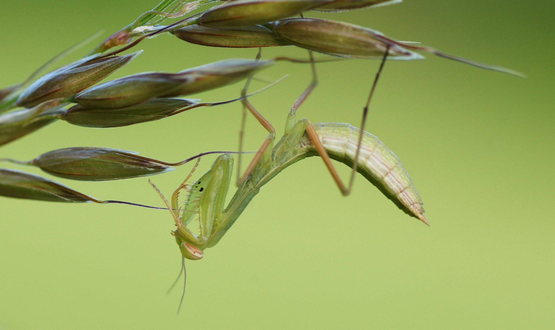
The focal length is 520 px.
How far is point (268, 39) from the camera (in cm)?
3.7
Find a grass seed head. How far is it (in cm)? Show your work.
Position in the image: (338, 38)
Opposite edges: (268, 25), (422, 57)
Apparent size = sqrt((422 - 268)**2 + (57 - 25)**2) = 157 px
Actual size ~ 1.1 cm
Distance = focal length * actual size / apparent size = 520 * 1.1 / 157 = 3.6 cm
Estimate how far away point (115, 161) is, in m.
0.038
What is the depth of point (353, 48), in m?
0.034
